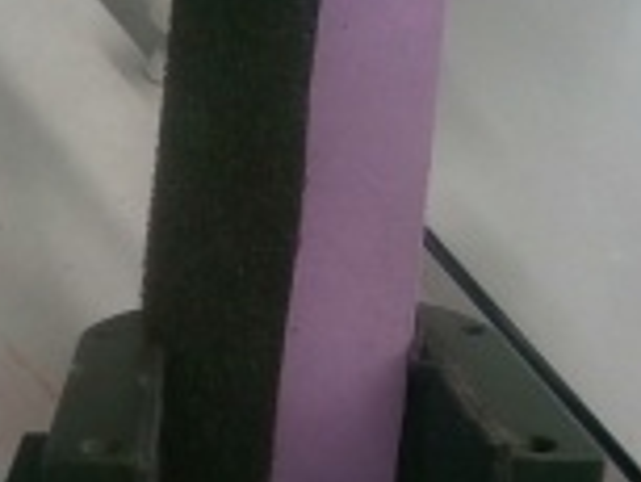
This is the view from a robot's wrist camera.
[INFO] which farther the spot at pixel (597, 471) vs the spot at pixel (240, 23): spot at pixel (240, 23)
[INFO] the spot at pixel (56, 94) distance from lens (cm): 23
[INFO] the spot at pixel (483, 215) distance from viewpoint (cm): 21
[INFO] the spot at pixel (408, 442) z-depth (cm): 10
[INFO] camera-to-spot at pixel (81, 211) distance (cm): 21
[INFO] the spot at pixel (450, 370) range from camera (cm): 9
